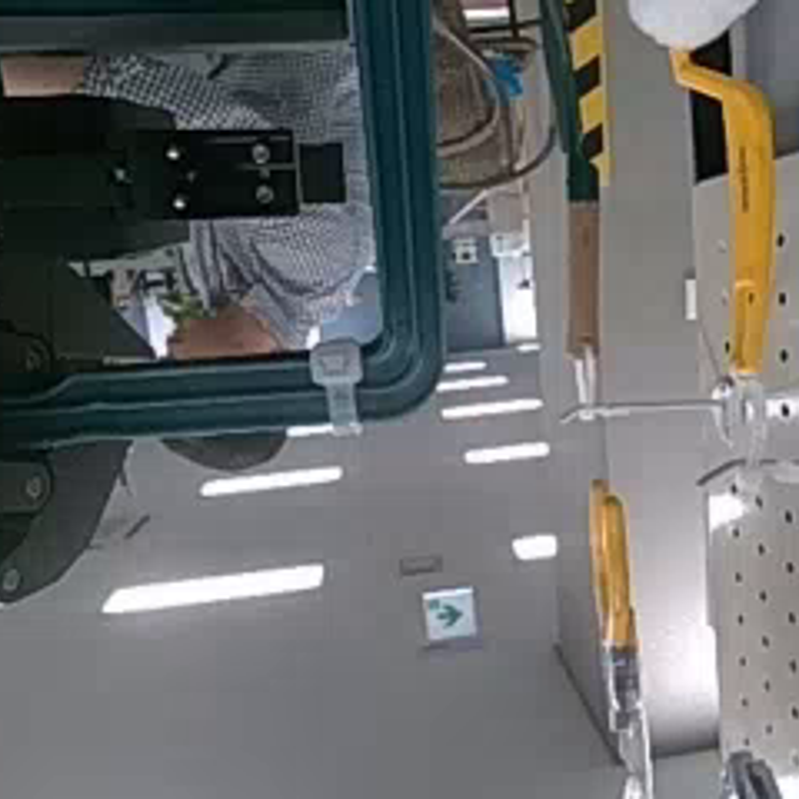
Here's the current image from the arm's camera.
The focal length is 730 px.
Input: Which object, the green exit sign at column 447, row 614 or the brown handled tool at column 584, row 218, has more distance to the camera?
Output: the green exit sign
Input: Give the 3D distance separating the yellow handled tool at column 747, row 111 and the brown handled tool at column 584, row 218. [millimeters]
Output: 176 mm
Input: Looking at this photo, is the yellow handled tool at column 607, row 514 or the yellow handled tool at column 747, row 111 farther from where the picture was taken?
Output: the yellow handled tool at column 607, row 514
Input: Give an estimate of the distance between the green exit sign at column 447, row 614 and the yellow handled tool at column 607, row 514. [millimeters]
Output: 3226 mm
